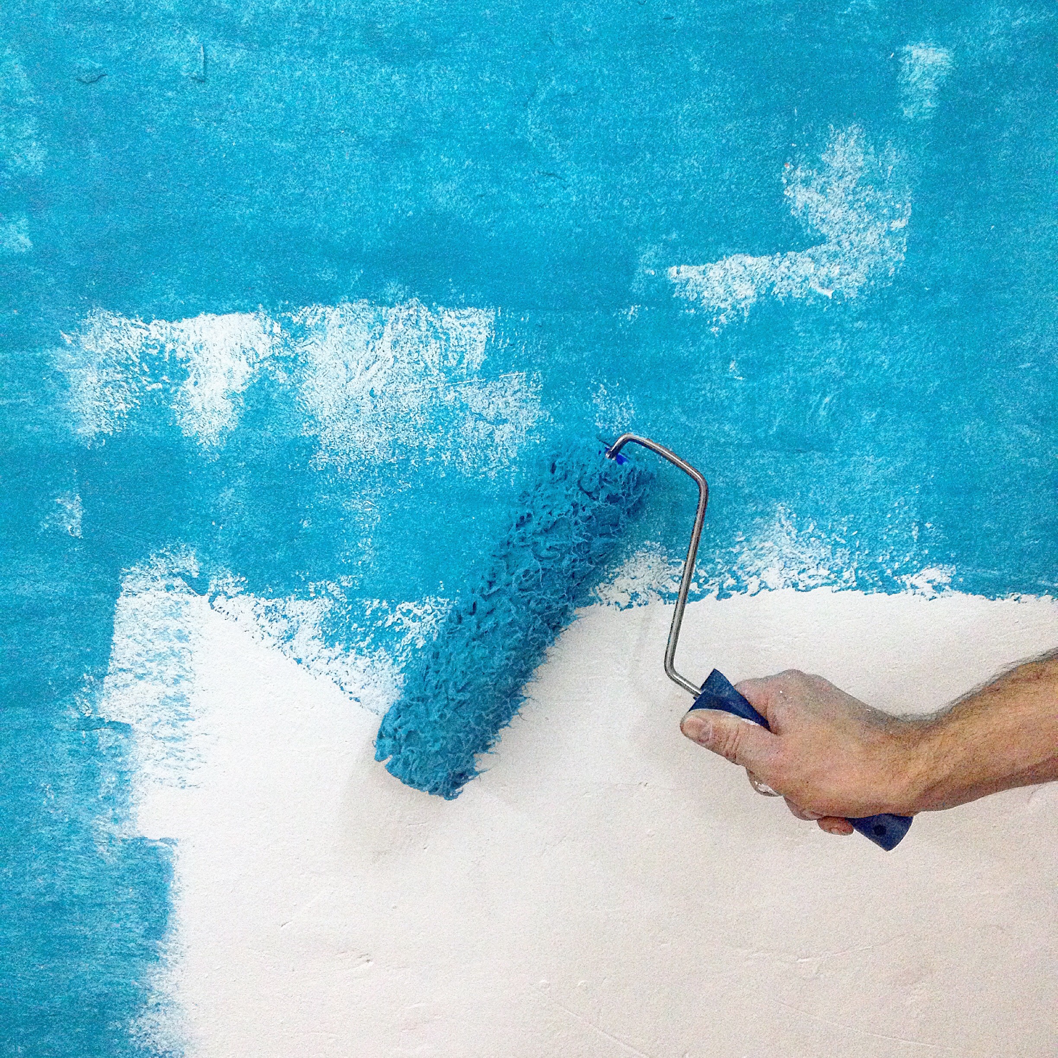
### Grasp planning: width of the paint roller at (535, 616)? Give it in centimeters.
25.6 cm

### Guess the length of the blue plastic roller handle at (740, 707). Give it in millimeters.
145 mm

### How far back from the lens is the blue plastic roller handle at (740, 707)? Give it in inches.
22.3 in

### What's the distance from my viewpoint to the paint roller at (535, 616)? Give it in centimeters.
58.0 cm

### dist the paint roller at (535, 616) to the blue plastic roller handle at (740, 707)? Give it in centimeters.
12.9 cm

